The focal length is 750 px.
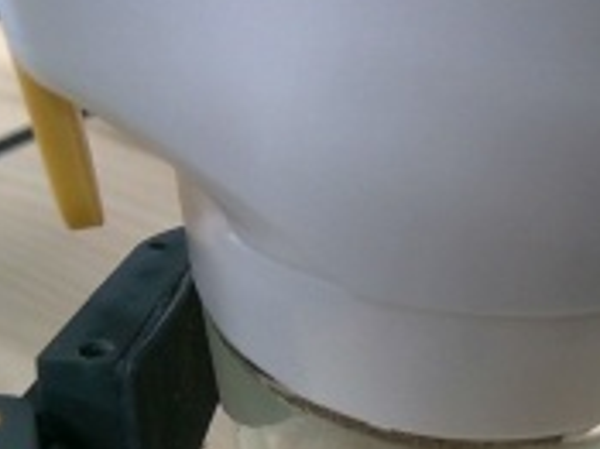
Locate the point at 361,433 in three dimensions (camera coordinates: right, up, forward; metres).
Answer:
(0.005, -0.017, 0.059)

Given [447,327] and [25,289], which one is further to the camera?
[25,289]

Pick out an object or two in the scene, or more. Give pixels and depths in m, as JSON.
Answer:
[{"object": "lid", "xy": [457, 70], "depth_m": 0.040}]

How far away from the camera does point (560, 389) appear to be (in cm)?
5.2

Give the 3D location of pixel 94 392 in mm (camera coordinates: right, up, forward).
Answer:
(-18, -15, 70)

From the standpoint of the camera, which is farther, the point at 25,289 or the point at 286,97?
the point at 25,289

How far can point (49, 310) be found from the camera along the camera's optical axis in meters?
0.306

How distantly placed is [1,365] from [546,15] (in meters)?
0.277

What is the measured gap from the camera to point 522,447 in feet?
0.184

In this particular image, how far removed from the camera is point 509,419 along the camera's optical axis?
5.4cm

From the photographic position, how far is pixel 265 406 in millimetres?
65

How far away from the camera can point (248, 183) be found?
0.048 m

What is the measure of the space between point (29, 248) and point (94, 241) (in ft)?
0.092

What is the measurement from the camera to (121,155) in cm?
42.1

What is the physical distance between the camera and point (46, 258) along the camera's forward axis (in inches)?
13.29

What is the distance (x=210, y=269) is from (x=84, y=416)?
0.81 inches

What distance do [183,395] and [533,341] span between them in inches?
1.76
